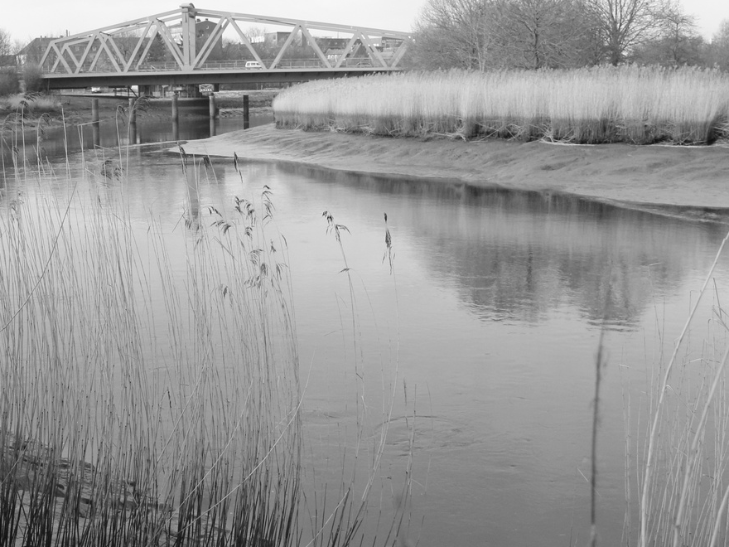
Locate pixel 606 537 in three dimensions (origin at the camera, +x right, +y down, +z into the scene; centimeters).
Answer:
(99, 109, 397)

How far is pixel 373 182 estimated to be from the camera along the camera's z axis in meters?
18.8

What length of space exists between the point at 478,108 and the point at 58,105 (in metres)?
16.6

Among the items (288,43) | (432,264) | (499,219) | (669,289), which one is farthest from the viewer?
(288,43)

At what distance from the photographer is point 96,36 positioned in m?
66.0

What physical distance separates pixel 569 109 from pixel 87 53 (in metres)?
56.0

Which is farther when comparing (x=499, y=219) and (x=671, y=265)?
(x=499, y=219)

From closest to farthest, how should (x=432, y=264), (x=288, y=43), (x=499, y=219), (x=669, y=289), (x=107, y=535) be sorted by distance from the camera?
(x=107, y=535), (x=669, y=289), (x=432, y=264), (x=499, y=219), (x=288, y=43)

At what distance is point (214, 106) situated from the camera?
62.0m

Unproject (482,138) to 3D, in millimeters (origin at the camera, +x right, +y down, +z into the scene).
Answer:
(2469, -2849, 20544)

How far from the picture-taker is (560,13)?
35465mm

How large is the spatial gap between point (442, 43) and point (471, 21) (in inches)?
119

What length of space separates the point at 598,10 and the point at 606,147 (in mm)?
27294

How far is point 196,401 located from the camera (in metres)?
3.43

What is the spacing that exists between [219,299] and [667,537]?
68.0 inches

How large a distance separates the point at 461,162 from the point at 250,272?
1531 centimetres

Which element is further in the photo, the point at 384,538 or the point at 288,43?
the point at 288,43

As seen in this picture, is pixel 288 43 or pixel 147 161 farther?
pixel 288 43

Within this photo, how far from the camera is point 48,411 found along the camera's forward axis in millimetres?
3161

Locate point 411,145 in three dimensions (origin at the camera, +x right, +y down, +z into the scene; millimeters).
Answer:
(1032, -2901, 21806)

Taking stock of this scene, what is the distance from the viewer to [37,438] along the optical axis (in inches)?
122

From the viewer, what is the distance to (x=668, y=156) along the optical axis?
1632 centimetres

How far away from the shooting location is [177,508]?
10.7 feet
